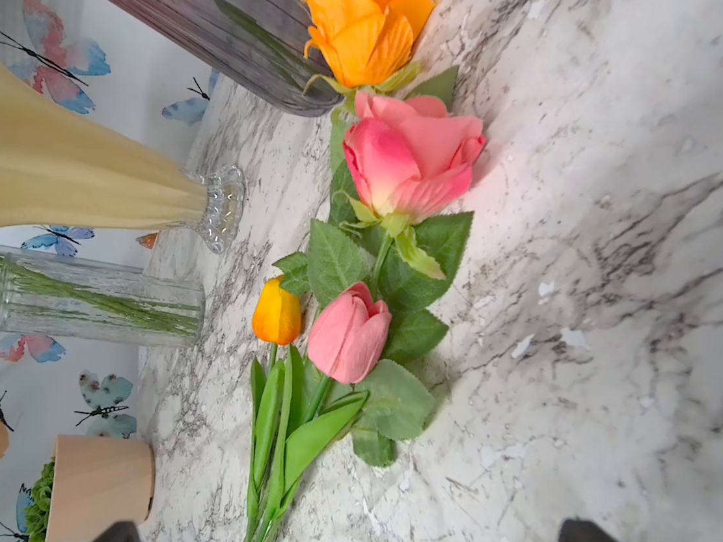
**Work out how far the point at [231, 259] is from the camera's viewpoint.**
around 45.2 centimeters

